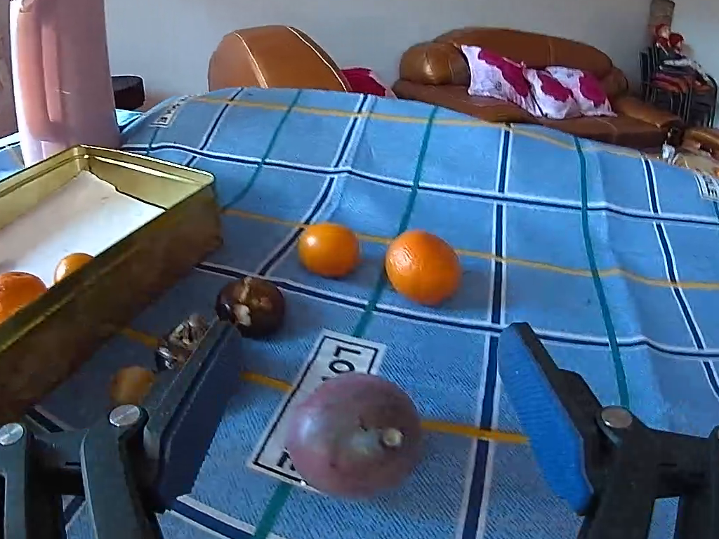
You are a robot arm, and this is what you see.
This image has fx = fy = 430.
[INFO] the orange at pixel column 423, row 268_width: 1.9 inches
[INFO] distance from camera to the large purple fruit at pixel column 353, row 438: 5.1 inches
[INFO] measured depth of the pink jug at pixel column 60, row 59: 13.8 inches
